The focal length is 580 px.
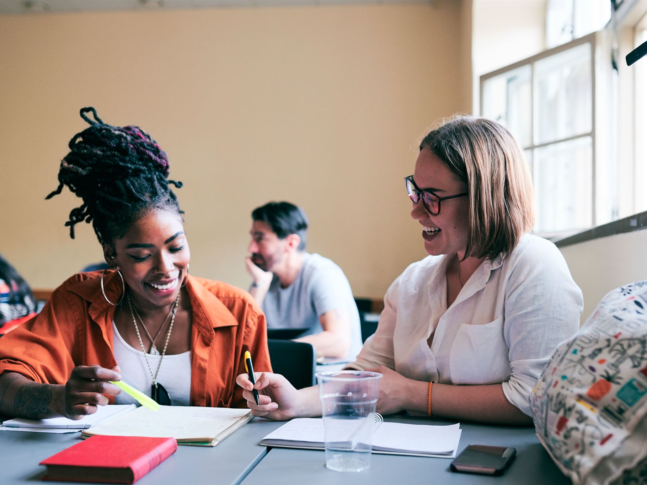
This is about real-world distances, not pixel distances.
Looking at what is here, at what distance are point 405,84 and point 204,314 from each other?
3506mm

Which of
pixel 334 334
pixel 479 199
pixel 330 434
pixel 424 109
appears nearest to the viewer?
pixel 330 434

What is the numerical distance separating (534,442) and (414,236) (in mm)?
3571

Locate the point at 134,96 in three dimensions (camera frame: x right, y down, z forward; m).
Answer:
(-1.60, -1.24, 4.91)

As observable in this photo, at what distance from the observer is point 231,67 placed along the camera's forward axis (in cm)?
484

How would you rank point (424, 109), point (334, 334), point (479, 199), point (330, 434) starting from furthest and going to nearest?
point (424, 109)
point (334, 334)
point (479, 199)
point (330, 434)

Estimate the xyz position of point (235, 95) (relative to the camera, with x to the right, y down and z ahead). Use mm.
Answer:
(-730, -1221, 4835)

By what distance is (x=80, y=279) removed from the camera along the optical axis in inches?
67.3

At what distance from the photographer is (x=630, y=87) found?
8.49 ft

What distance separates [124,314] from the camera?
5.61 feet

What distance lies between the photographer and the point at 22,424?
1.28 m

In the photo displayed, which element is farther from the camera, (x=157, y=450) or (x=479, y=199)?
(x=479, y=199)

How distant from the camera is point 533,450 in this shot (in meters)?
1.10

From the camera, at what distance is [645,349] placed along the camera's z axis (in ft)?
2.56

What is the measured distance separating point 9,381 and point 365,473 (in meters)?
0.94

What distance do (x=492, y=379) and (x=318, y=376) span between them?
0.55 metres

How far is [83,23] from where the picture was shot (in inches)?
195

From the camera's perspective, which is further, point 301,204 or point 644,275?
point 301,204

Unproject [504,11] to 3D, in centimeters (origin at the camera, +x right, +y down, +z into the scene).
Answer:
(117, -149, 379)

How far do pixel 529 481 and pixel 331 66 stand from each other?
13.9 feet

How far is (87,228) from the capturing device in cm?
486

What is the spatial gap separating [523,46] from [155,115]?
9.61 ft

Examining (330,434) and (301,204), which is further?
(301,204)
